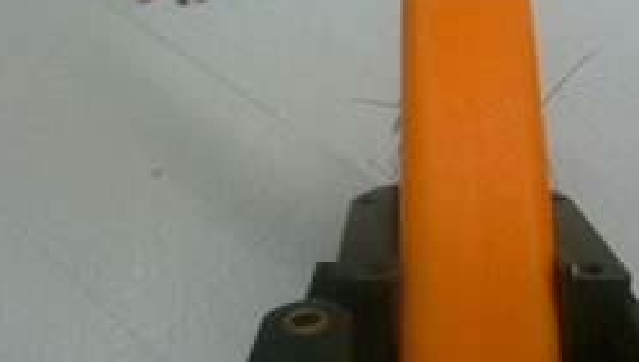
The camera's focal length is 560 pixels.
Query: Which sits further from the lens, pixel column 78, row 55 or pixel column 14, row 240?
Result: pixel column 78, row 55
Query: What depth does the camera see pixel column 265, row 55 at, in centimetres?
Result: 24.8 centimeters
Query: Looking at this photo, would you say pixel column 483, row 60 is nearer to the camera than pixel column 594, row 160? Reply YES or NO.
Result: YES
